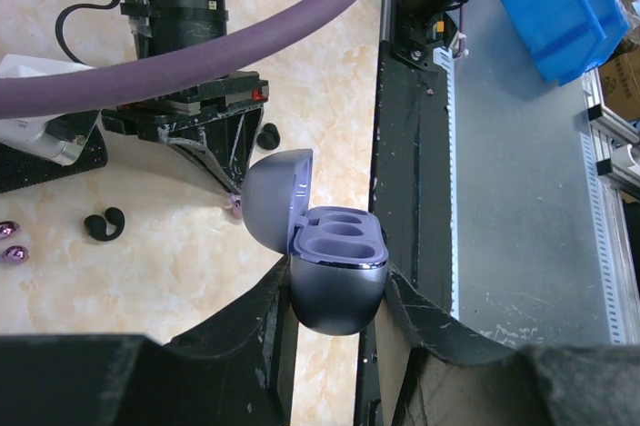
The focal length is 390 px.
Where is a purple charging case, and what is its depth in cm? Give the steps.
Location: (327, 236)
Opposite edges: (273, 155), (368, 323)
Span in the image = √((368 − 273)² + (323 − 155)²) = 193 px
Actual span ≈ 5.6 cm
Depth = focal length × actual span ÷ span in the image = 390 × 5.6 ÷ 193 = 11.3 cm
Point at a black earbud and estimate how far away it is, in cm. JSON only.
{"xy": [95, 222], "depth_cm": 27.7}
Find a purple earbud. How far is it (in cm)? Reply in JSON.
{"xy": [1, 231], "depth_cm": 24.7}
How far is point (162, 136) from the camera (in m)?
0.227
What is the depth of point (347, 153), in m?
0.434
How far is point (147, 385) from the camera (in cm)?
3.3
